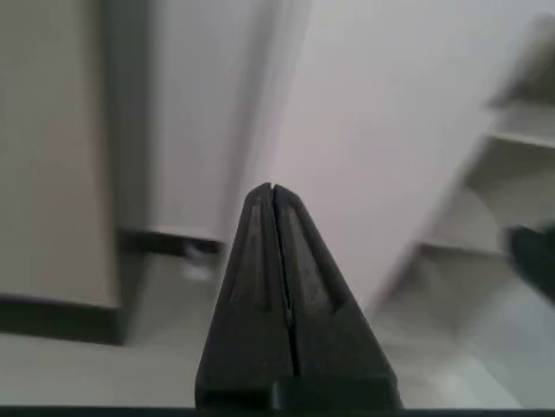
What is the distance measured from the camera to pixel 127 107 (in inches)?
20.93

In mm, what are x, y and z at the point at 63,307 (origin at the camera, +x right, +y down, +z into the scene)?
(-425, 196, 705)

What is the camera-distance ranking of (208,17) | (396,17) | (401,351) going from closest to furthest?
(396,17) → (208,17) → (401,351)

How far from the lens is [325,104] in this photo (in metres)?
0.420

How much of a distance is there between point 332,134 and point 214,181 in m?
0.435

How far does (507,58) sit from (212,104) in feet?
1.548

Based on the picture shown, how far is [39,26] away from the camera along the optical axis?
34.5cm

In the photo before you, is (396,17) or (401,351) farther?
(401,351)

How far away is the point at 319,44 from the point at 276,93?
2.57 inches

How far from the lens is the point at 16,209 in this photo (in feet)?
1.617

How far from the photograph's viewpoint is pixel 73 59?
36.9cm

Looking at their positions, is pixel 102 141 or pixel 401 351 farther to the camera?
pixel 401 351

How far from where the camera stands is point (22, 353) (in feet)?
2.272

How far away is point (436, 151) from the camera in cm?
46.8

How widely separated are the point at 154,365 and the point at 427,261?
0.644 meters

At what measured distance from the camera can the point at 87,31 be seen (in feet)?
1.167

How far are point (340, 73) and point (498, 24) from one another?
0.149m

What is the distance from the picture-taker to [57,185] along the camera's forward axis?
1.549ft

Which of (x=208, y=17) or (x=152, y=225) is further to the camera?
(x=152, y=225)

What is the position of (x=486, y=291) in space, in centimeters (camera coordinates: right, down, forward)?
(38.2, 15.3, 72.7)

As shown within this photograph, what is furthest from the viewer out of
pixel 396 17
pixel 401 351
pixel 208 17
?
pixel 401 351

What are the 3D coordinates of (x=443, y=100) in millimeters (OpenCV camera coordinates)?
(177, -116, 423)

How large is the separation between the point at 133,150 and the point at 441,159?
0.461 metres
